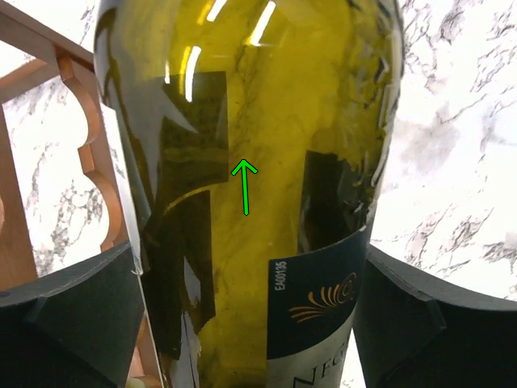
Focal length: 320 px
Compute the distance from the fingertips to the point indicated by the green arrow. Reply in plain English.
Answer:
The Euclidean distance from the gripper fingertips to the point indicated by the green arrow is 88 millimeters.
